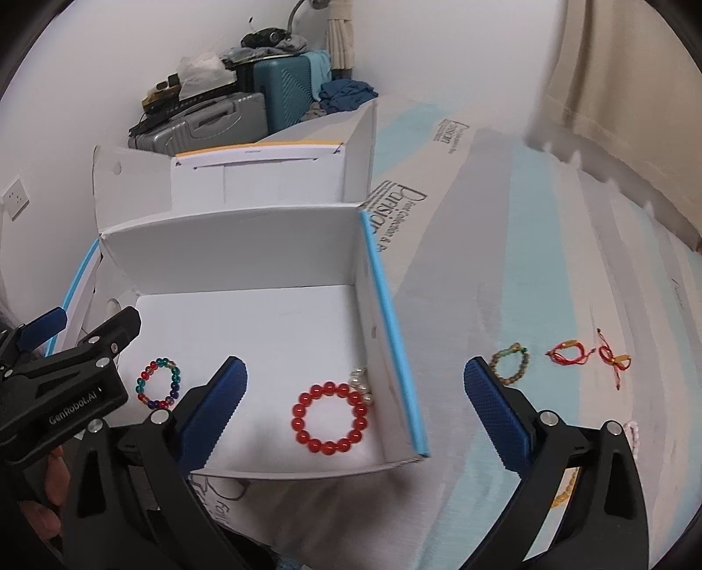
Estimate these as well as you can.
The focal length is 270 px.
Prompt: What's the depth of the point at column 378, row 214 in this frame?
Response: 47.8 cm

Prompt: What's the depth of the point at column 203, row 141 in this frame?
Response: 61.5 cm

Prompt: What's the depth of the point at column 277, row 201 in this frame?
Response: 46.8 cm

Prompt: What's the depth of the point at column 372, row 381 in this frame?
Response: 26.0 cm

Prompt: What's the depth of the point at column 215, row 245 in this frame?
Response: 27.6 cm

